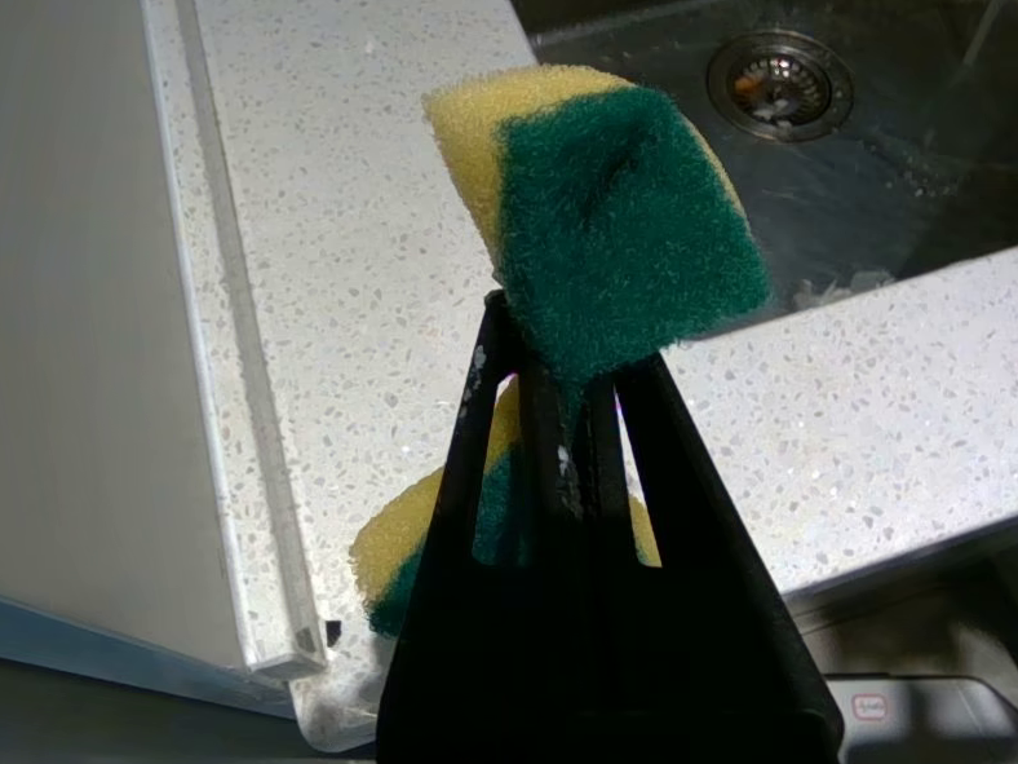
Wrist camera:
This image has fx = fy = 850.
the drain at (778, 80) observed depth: 27.4 in.
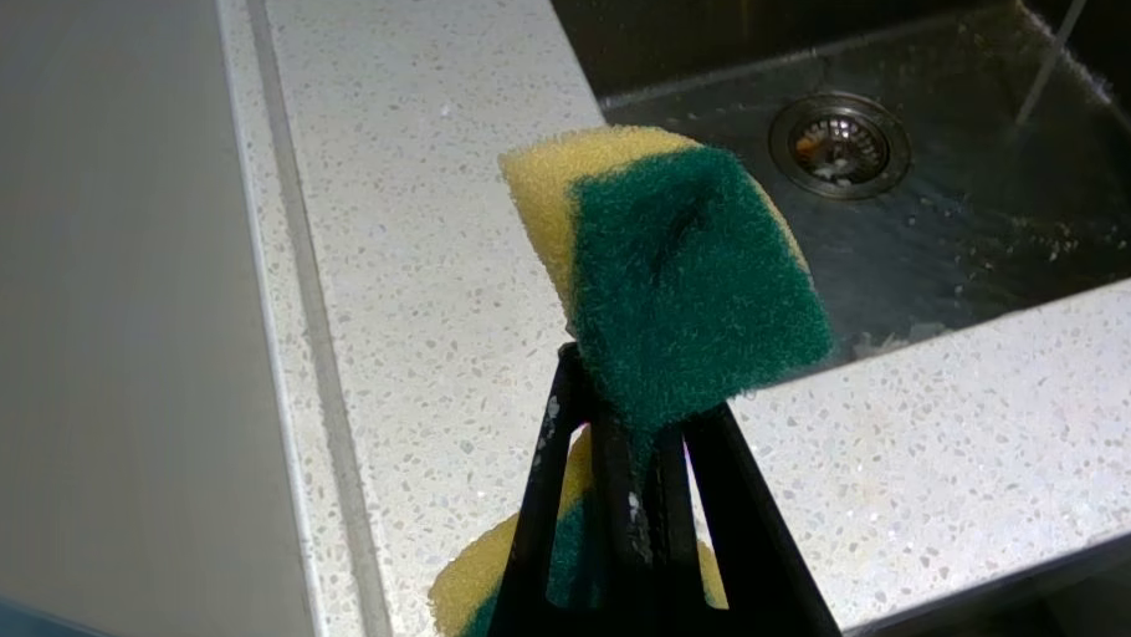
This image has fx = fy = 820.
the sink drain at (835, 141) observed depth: 27.5 in.
